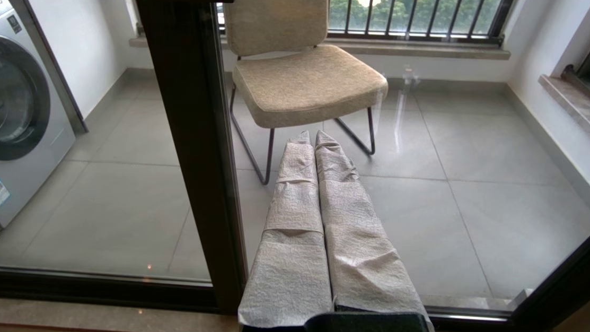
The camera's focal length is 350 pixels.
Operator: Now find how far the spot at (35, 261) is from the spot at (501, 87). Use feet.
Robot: 8.2 feet.
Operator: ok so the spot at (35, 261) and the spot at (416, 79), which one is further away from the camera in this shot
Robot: The spot at (416, 79).
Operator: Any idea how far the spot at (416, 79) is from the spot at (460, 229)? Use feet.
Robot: 3.5 feet.
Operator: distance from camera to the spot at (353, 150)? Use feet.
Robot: 5.6 feet.
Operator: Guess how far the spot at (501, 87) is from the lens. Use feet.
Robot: 6.9 feet.
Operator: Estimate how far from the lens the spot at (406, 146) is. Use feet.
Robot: 5.7 feet.
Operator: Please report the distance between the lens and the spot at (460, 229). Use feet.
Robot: 4.6 feet.
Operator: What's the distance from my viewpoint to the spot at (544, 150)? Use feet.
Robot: 5.7 feet.
